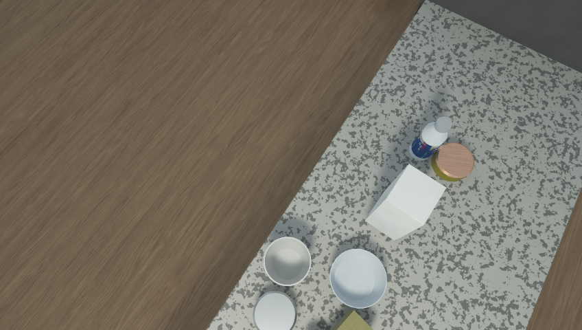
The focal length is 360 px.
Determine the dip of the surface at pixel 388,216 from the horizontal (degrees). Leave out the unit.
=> 90
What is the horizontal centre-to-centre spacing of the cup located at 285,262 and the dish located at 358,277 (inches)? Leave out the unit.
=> 6
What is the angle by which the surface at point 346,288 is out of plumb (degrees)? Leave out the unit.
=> 90
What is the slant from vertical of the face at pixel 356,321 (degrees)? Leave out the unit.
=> 90
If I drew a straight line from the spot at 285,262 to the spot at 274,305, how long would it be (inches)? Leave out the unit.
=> 4
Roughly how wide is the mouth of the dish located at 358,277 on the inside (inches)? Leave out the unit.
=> 4
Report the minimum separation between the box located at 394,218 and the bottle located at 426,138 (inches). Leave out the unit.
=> 4
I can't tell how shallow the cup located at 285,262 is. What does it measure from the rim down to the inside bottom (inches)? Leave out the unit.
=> 3
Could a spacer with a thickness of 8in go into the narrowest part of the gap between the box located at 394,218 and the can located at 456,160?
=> No
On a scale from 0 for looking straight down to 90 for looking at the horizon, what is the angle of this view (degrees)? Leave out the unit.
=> 20
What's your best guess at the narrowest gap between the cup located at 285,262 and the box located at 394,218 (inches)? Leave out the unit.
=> 6
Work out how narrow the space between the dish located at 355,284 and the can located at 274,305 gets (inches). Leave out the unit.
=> 3
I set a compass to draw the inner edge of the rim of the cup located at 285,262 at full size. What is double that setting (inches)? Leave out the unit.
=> 3
